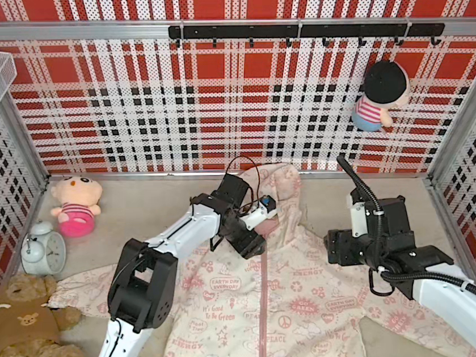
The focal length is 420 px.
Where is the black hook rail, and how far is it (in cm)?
(437, 30), 91.0 cm
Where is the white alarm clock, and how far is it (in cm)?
(45, 250), 94.4 cm
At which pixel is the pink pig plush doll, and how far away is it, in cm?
(77, 208), 107.3 cm
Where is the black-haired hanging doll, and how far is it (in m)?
(386, 83), 0.942 m
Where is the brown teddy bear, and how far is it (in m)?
(22, 330), 0.851 m
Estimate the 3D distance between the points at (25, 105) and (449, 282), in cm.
104.9
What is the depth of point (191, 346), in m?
0.900
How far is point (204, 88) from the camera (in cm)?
106.8
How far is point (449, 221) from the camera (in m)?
1.178
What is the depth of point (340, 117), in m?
1.147
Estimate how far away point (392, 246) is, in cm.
66.5
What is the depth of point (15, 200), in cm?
113.9
